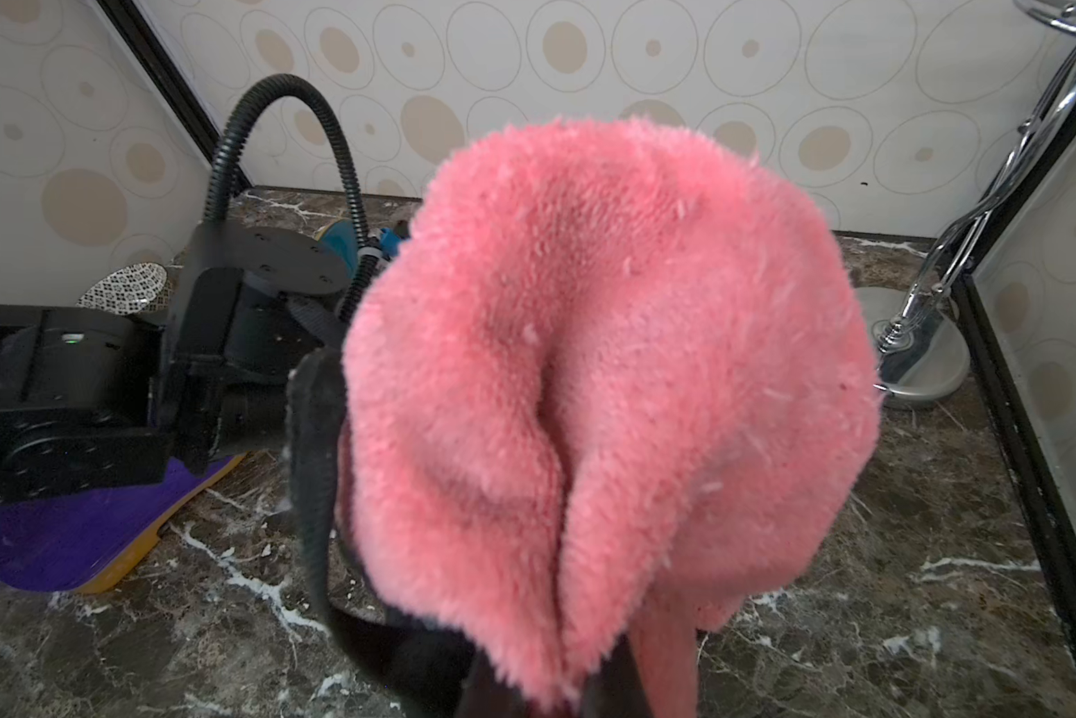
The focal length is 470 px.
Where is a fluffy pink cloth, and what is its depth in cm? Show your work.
Location: (614, 405)
Edges: (468, 635), (743, 161)
Size in pixels = √((743 − 468)² + (635 − 161)²) = 548 px
True size ≈ 8.1 cm
Depth = focal length × true size / size in pixels = 470 × 8.1 / 548 = 6.9 cm
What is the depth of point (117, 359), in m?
0.224
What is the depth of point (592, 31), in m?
0.570
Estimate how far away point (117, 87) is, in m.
0.710
